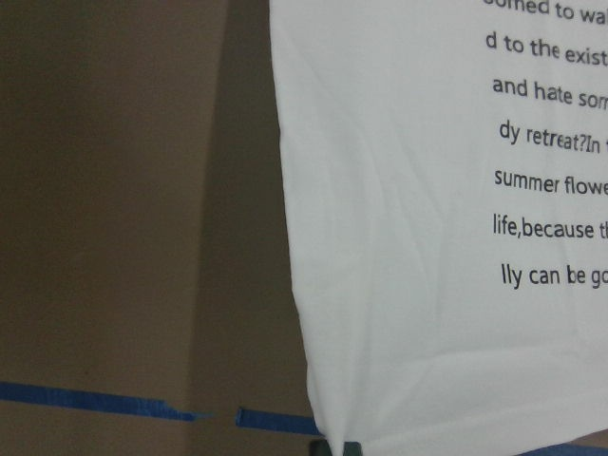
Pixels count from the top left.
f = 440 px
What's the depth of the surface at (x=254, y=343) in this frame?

roughly 23.6 centimetres

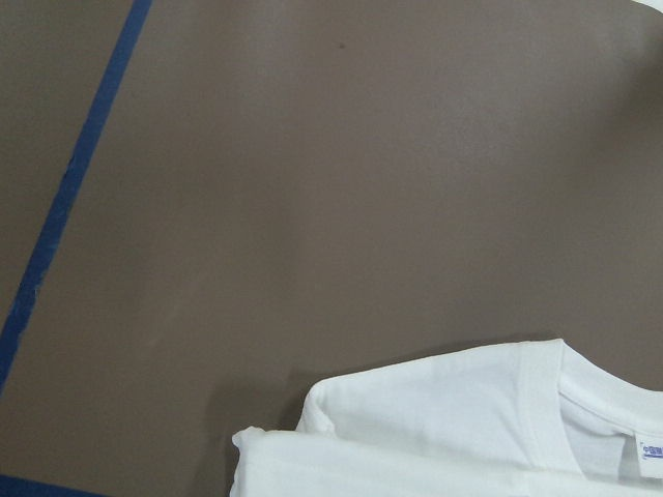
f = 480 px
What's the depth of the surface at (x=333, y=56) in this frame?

roughly 29.9 centimetres

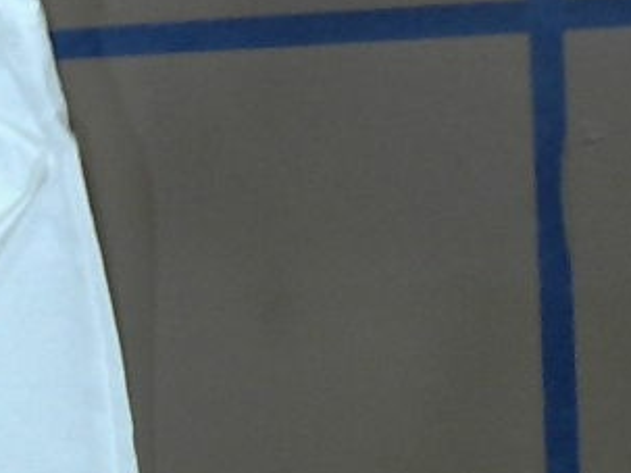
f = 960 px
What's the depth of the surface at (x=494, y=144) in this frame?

roughly 27.2 centimetres

